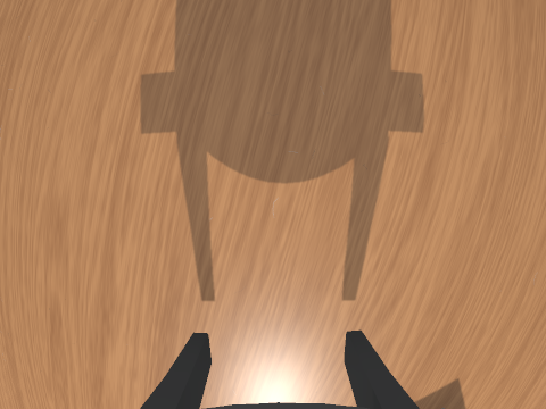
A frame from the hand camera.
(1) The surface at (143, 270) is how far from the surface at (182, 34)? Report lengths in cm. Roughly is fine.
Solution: 11 cm
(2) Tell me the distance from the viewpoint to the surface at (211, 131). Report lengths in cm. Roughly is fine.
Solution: 13 cm
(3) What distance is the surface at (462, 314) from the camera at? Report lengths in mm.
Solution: 141 mm
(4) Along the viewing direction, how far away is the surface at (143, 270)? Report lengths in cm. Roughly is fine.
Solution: 14 cm
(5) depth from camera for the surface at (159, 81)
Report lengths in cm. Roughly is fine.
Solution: 13 cm
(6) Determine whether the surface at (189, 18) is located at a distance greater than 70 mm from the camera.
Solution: yes
